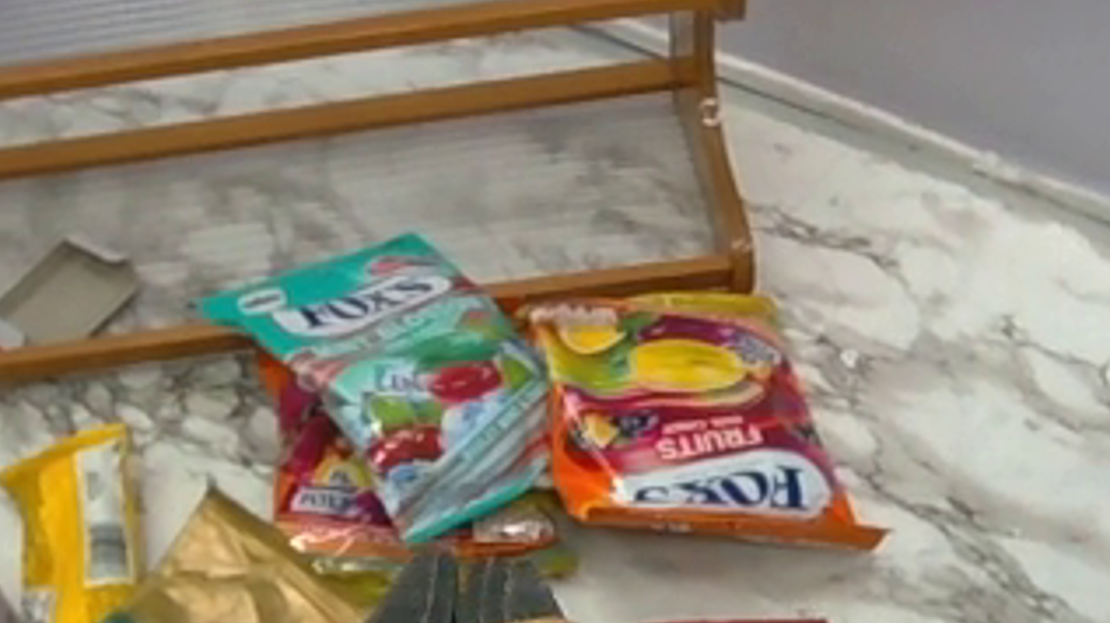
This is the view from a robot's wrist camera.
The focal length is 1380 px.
(1) If this photo were mirrored left to right, would the yellow packet at (x=78, y=488) end up on the left half?
Solution: No
(2) Would the yellow packet at (x=78, y=488) be in the half of this photo touching the neighbouring image if the neighbour went on the left?
Solution: Yes
